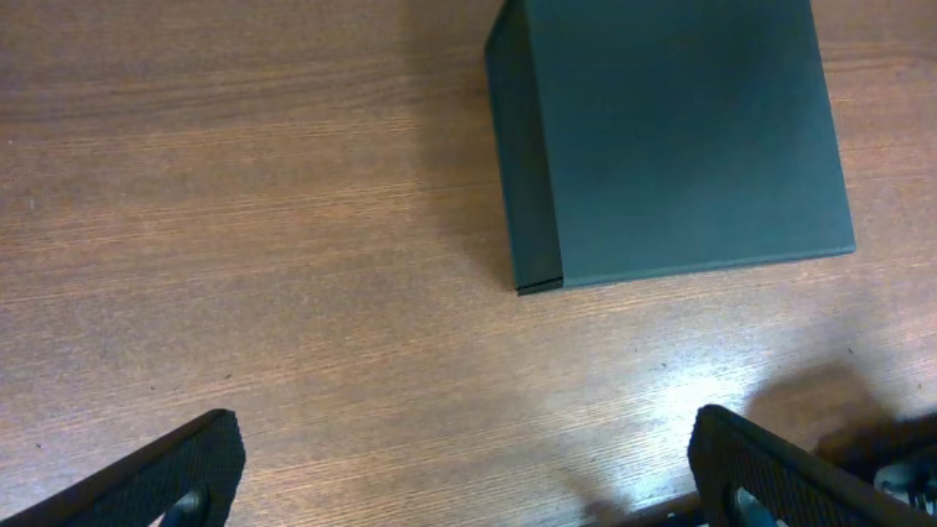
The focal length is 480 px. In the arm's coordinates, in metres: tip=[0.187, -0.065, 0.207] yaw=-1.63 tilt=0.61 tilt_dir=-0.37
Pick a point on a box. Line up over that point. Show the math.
Box: pixel (668, 154)
Going straight down, the gripper lands at: (396, 357)
Gap right in the picture ≈ 0.148 m
Gap up in the picture ≈ 0.120 m
Picture right, in the arm's axes = (cos(yaw), sin(yaw)) = (cos(-1.63), sin(-1.63)) = (-0.059, -0.998)
Picture up, in the arm's axes = (-sin(yaw), cos(yaw)) = (0.998, -0.059)
Move = gap right × picture right + gap up × picture up = 0.148 × (-0.059, -0.998) + 0.120 × (0.998, -0.059) = (0.111, -0.155) m
New position = tip + move = (0.187, -0.065) + (0.111, -0.155) = (0.298, -0.220) m
Distance to move = √(0.111² + (-0.155)²) = 0.191 m
Lined up before moving (within 0.02 m)? 0.191 ≥ 0.02, so no
